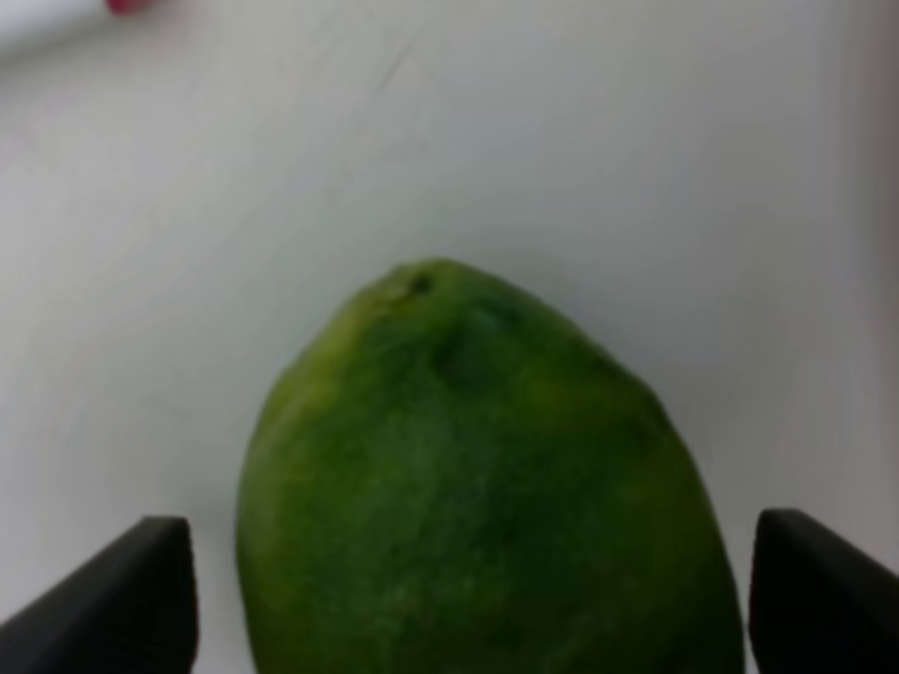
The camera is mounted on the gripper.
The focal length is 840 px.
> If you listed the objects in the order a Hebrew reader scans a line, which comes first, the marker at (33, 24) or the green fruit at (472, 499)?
The green fruit.
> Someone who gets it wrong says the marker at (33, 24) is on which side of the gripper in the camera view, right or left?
Right.
